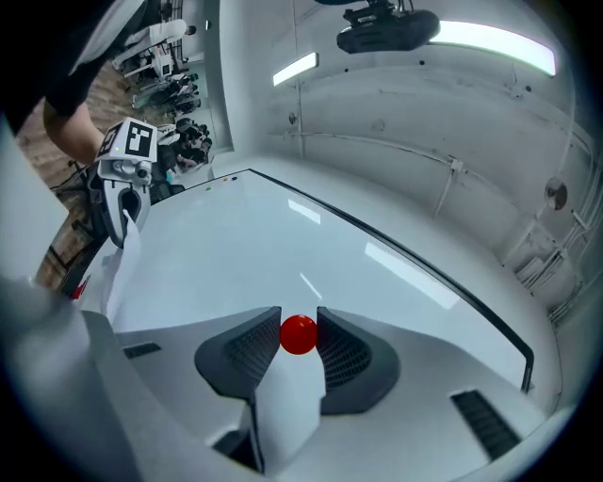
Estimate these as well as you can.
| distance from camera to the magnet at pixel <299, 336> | 103 millimetres |
